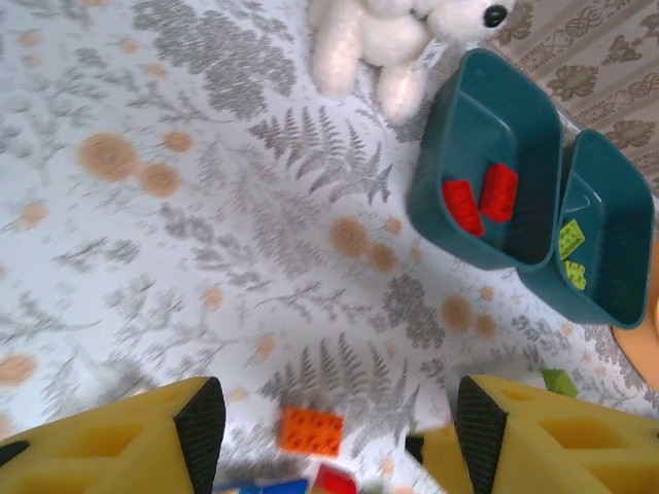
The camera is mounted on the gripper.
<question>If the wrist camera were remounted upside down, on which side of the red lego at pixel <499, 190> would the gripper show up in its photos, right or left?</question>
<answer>right</answer>
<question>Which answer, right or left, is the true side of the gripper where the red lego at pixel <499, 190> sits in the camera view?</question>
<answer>right</answer>
